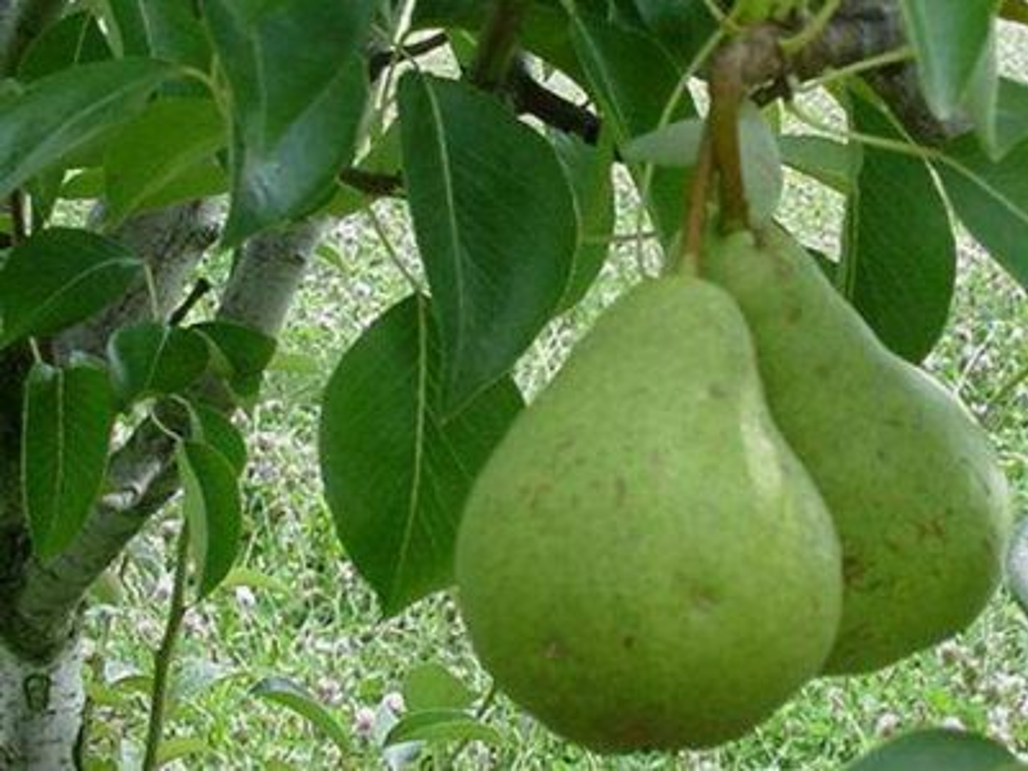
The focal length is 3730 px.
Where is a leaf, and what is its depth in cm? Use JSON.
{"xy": [484, 227], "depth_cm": 83.3}
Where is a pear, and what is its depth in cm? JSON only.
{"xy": [651, 535], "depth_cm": 68.0}
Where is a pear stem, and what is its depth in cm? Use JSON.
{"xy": [728, 134], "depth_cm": 72.7}
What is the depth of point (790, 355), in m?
0.779
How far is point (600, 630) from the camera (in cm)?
67.8
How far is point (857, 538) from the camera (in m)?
0.744
